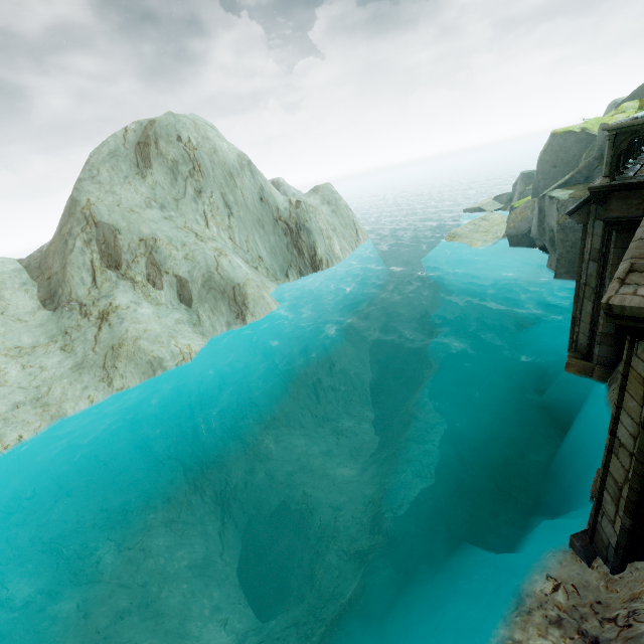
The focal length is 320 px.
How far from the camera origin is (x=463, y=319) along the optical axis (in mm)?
22656

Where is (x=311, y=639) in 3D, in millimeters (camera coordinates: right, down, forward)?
(-327, 9836, 9977)

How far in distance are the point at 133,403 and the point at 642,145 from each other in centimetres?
2360

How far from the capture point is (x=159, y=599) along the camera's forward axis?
12.0 metres

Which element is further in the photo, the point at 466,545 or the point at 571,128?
the point at 571,128

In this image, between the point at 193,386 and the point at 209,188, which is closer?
the point at 193,386

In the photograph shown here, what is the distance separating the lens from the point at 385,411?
75.6ft

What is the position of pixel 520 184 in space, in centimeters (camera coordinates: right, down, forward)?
(1985, -1372, 3216)

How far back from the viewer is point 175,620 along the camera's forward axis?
1179 cm

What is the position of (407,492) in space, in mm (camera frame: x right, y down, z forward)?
(3179, 6377, 12039)

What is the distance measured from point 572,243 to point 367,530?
1602 centimetres

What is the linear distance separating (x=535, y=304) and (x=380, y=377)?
11.8 metres

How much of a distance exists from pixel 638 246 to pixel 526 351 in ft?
46.5

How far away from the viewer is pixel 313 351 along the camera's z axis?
889 inches

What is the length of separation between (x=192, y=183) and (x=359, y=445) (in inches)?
823

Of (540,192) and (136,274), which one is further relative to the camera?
(540,192)

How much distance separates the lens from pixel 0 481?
40.8ft

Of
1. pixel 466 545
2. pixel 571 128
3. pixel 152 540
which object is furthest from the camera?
pixel 571 128

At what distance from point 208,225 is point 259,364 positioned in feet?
35.6

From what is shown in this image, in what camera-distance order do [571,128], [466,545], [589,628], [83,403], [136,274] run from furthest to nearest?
[571,128], [136,274], [83,403], [466,545], [589,628]

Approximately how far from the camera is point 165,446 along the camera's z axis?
15.5 metres

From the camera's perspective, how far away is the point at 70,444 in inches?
555

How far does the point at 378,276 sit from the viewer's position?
3375 cm
